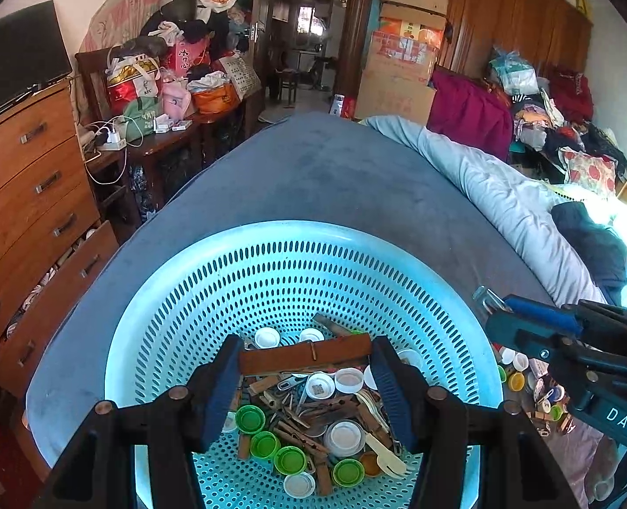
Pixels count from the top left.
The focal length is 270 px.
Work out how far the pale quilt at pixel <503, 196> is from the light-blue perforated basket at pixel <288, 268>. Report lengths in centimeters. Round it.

69 cm

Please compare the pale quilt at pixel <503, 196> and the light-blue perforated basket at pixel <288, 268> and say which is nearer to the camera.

The light-blue perforated basket

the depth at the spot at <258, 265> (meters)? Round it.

0.31 m

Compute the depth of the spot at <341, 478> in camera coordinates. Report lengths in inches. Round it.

7 in

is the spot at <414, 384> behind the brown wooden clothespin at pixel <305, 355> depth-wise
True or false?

False

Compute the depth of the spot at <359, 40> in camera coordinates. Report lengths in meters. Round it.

1.28 m

